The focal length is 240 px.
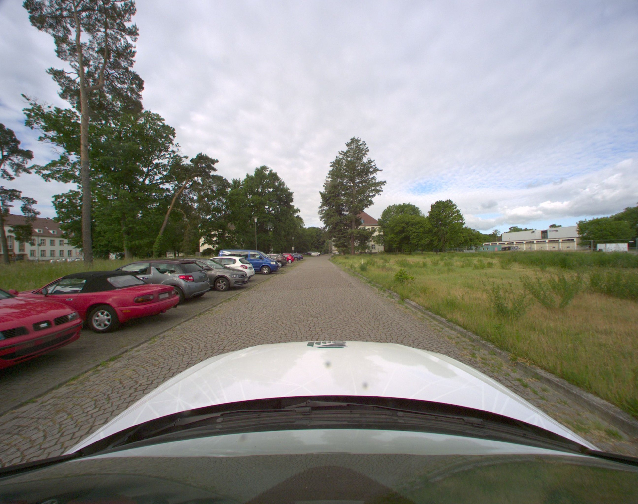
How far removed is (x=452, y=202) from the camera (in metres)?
48.8

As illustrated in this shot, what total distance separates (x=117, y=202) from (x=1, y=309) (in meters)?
41.1

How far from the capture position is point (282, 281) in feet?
43.9

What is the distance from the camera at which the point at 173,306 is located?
6028 mm

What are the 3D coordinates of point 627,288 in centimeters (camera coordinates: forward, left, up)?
(626, -798, -99)

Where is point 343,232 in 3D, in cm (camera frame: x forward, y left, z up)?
(5990, -508, 457)

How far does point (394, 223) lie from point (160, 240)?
175ft

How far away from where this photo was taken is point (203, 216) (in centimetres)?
4397

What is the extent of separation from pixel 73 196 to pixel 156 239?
1245 inches

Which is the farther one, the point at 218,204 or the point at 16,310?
the point at 218,204

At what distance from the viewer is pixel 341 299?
7759mm

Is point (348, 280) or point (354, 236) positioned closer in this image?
point (348, 280)

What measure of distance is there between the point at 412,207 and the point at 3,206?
89440 mm

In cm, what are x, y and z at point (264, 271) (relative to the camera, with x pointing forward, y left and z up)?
(1861, 462, -162)

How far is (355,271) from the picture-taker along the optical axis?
18.1 meters

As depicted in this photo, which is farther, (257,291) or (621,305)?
(257,291)

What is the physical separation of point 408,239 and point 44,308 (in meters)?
72.5

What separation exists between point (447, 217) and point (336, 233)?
2478 centimetres

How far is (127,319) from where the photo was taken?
5.13 metres

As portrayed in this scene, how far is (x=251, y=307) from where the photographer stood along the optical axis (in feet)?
23.2

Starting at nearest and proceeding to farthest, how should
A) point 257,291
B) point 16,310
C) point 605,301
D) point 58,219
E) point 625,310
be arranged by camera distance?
point 16,310
point 625,310
point 605,301
point 257,291
point 58,219

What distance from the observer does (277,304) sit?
7.23 meters

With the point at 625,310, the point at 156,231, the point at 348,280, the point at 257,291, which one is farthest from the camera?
the point at 156,231
